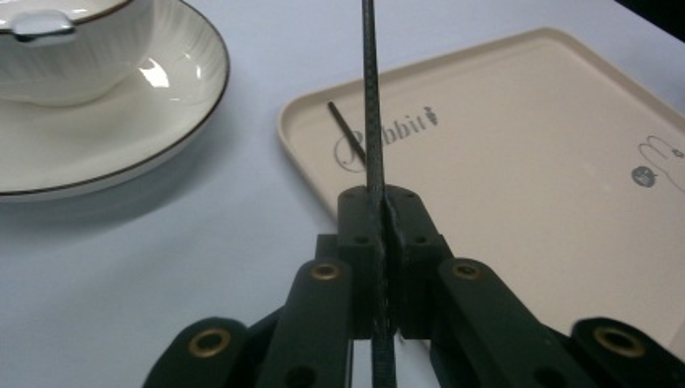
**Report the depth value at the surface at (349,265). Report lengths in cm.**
Somewhere near 7.4 centimetres.

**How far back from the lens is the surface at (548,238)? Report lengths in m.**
Approximately 0.235 metres.

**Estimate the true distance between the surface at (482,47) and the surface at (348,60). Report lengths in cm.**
roughly 14.1 centimetres

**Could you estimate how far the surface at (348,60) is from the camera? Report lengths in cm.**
Looks like 29.7 centimetres.

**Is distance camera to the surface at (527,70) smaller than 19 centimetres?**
no

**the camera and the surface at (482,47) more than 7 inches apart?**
yes

